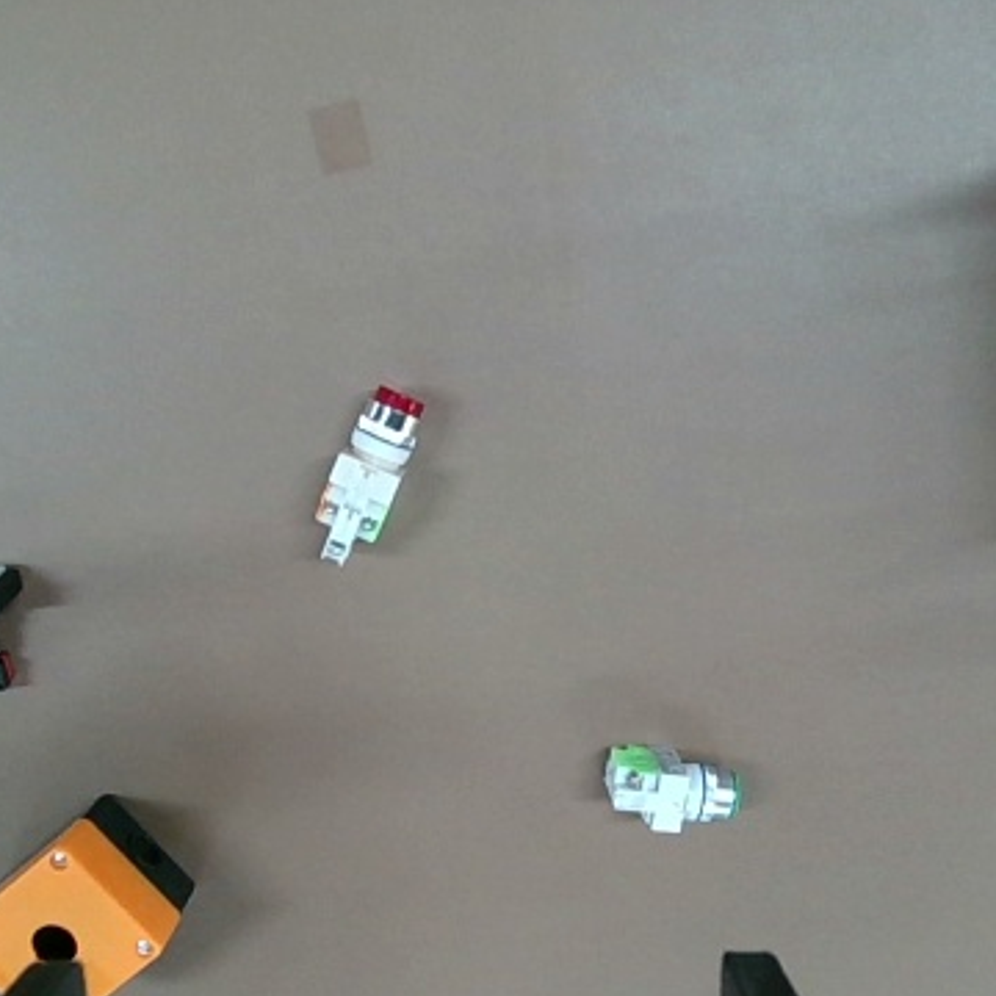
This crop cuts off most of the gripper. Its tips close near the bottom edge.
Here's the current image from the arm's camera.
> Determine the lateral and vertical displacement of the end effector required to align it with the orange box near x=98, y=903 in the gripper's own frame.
Left 16.8 cm, down 11.9 cm
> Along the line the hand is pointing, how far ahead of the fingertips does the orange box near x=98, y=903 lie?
Roughly 32.5 cm
